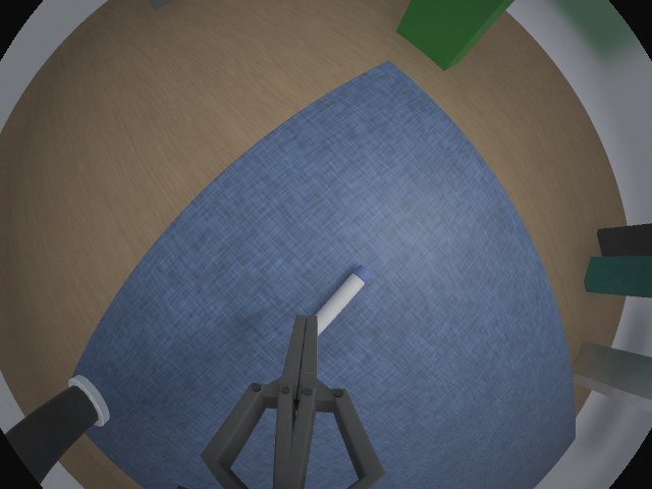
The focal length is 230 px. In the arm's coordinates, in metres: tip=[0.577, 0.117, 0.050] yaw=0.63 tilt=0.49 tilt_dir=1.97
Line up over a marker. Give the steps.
Marker: pixel (342, 296)
Where the gripper would land: (305, 303)
Offset right in the picture ~ 0.034 m
Offset up in the picture ~ 0.010 m
Picture right, in the arm's axes = (cos(yaw), sin(yaw)) = (cos(0.63), sin(0.63)) = (0.808, 0.589)
Picture up, in the arm's axes = (-sin(yaw), cos(yaw)) = (-0.589, 0.808)
Move = offset right * picture right + offset up * picture up = 0.034 * (0.808, 0.589) + 0.010 * (-0.589, 0.808) = (0.022, 0.028) m
Goal = tip + move = (0.577, 0.117) + (0.022, 0.028) = (0.599, 0.145) m
Length of the move = sqrt(0.022**2 + 0.028**2) = 0.036 m
Lined up to begin with (within 0.02 m)? 0.036 >= 0.02, so no
